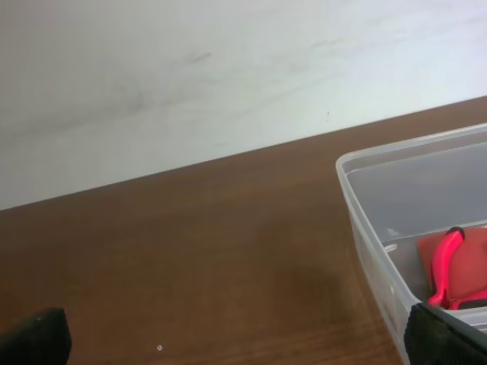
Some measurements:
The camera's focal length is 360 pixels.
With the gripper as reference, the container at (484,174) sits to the right.
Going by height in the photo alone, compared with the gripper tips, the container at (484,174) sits higher.
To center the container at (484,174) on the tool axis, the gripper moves 21.8 cm right and 4.8 cm down.
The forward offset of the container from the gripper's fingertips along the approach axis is 22.3 cm.
